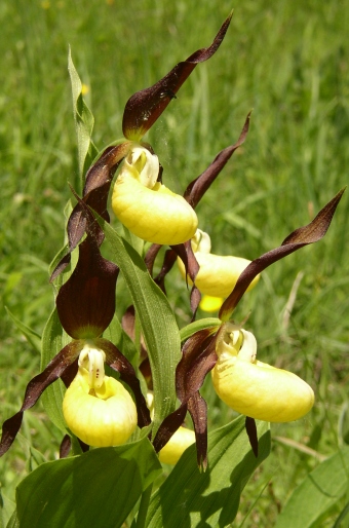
Q1. the depth at the green leaf at (150, 324)? Reply in plain English.
A1. The range from the camera to the green leaf at (150, 324) is 30.2 centimeters.

Q2. Check whether the distance from the camera to the surface at (104, 430) exceeds 70 centimeters.
A2. no

Q3. From this vantage point, how far off is the yellow slipper-shaped pouch at (257, 381)? Reply in plain English.
A3. The camera is separated from the yellow slipper-shaped pouch at (257, 381) by 30.0 centimeters.

